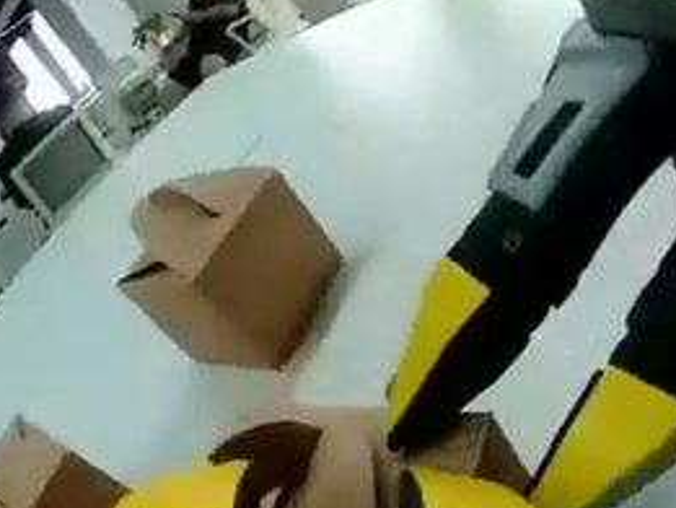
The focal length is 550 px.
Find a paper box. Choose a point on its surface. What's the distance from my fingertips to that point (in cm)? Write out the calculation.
Where the fingertips would meet: pixel (304, 431), depth ~ 12.4 cm
Paper box: pixel (236, 265), depth ~ 31.0 cm
Ahead = object depth - fingertip depth = 31.0 - 12.4 = 18.6 cm
Right of the fingertips ~ -4.2 cm
Down from the fingertips ~ -2.5 cm
Total distance = sqrt(ahead**2 + right**2 + down**2) = sqrt(18.6**2 + (-4.2)**2 + (-2.5)**2) = 19.2 cm
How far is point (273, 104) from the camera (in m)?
0.80
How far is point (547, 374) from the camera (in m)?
0.21
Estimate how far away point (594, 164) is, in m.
0.12
